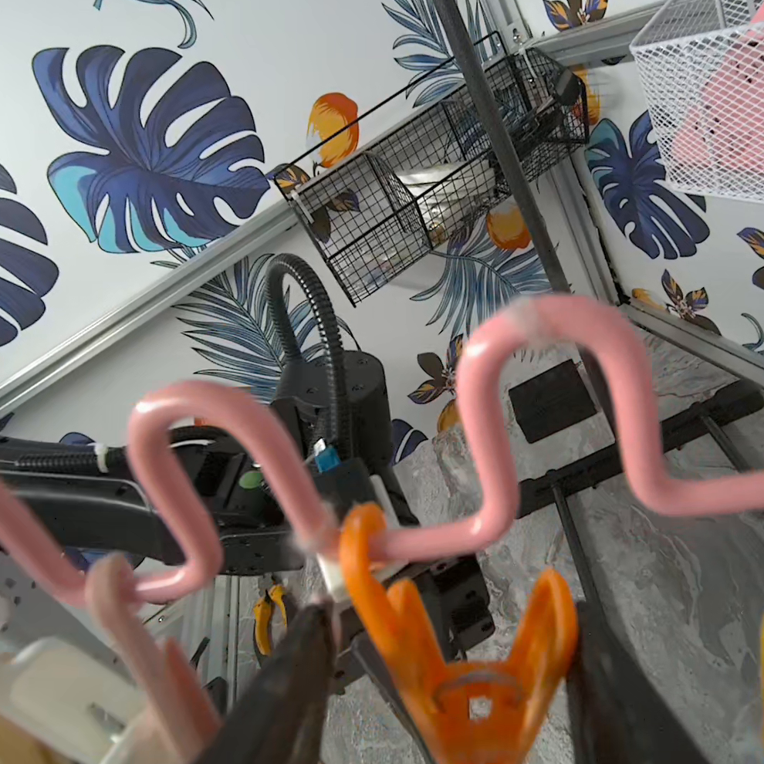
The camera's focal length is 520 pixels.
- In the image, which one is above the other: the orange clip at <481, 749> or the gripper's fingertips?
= the gripper's fingertips
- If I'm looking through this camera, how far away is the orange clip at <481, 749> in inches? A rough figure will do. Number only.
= 4
